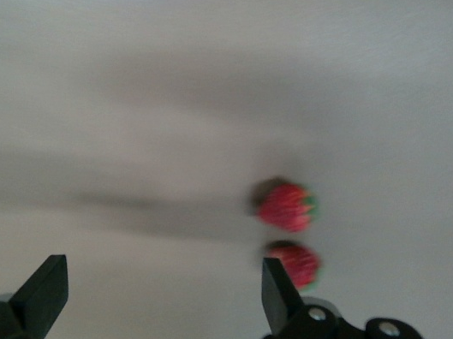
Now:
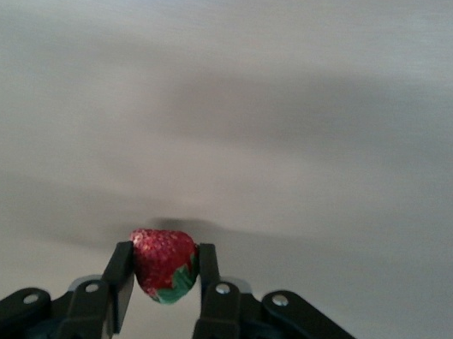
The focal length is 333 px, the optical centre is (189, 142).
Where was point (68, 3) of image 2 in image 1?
[123, 72]
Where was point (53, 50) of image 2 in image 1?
[109, 106]
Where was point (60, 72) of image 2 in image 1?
[113, 123]
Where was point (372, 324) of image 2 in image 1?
[332, 288]
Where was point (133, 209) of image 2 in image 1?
[166, 223]
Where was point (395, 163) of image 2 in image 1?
[350, 181]
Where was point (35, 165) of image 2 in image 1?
[87, 195]
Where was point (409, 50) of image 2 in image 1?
[361, 109]
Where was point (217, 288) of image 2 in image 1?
on the gripper
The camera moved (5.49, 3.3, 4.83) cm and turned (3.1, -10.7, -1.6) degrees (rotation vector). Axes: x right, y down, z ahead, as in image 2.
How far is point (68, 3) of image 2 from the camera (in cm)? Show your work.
Match in image 1: (123, 72)
Lens distortion: small
Without the rotation = (123, 72) rotated by (-3.1, 10.7, 1.6) degrees = (188, 91)
Shift in x = 188 - 68 = 120 px
Pixels from centre = 188 - 189 = -1 px
Depth = (focal length * move right - pixels from centre * move ahead) / shift = (333 * 5.49 - (-1) * 4.83) / 120 = (1828.17 - (-4.83)) / 120 = 1833 / 120 = 15.3 cm
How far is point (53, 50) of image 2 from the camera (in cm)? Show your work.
Match in image 1: (109, 106)
Lens distortion: small
Without the rotation = (109, 106) rotated by (-3.1, 10.7, 1.6) degrees = (174, 124)
Shift in x = 174 - 53 = 121 px
Pixels from centre = 174 - 189 = -15 px
Depth = (focal length * move right - pixels from centre * move ahead) / shift = (333 * 5.49 - (-15) * 4.83) / 121 = (1828.17 - (-72.45)) / 121 = 1900.62 / 121 = 15.7 cm
